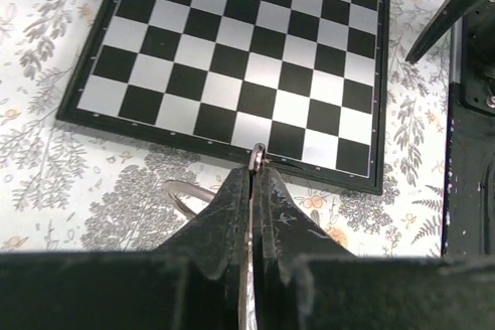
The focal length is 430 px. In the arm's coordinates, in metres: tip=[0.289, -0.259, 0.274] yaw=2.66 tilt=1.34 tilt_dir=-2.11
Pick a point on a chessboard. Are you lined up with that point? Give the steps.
Chessboard: at (233, 59)
Spot straight below the gripper: (196, 274)
Offset right in the image ≈ 0.022 m
Offset up in the image ≈ 0.209 m
Image right, in the arm's axes = (cos(yaw), sin(yaw)) = (cos(2.66), sin(2.66)) = (-0.886, 0.463)
Image up, in the arm's axes = (-sin(yaw), cos(yaw)) = (-0.463, -0.886)
Move = offset right × image right + offset up × image up = 0.022 × (-0.886, 0.463) + 0.209 × (-0.463, -0.886) = (-0.116, -0.175) m
Target = tip + move = (0.289, -0.259) + (-0.116, -0.175) = (0.173, -0.434) m
Distance to move = √((-0.116)² + (-0.175)²) = 0.210 m
Lined up (within 0.02 m)? 0.210 ≥ 0.02, so no
